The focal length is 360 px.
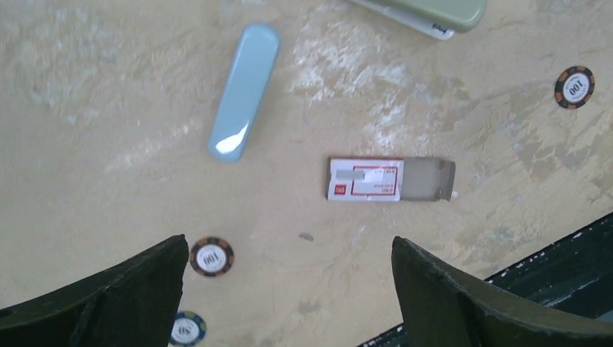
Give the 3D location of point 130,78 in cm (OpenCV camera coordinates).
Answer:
(-14.1, -7.6, 28.7)

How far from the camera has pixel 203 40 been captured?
288 millimetres

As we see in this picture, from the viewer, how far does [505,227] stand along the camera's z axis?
14.38 inches

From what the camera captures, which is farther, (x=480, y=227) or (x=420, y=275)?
(x=480, y=227)

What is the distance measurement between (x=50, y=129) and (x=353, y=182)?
0.254 meters

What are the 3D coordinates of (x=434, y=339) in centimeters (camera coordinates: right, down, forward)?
(3.6, 4.7, 9.8)

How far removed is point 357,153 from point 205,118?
5.36 inches

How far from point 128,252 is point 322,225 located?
179 mm

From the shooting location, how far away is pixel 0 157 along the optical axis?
28.7cm

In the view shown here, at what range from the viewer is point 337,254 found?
0.347m

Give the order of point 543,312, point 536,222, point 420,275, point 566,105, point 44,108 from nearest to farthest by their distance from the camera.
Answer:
point 543,312, point 420,275, point 44,108, point 566,105, point 536,222

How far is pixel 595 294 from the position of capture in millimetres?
391

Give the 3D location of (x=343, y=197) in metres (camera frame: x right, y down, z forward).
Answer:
(0.033, 0.021, 0.320)

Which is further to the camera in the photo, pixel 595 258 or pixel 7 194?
pixel 595 258

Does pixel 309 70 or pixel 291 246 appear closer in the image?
pixel 309 70

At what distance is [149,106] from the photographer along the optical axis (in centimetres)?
29.4

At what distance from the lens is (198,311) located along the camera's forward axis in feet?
1.120

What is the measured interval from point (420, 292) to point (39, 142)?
316mm

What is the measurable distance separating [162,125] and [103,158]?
0.057m

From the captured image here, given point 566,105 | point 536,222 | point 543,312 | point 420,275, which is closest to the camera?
point 543,312

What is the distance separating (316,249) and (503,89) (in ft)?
0.758

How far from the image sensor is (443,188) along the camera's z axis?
33.6cm

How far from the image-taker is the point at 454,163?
1.063ft
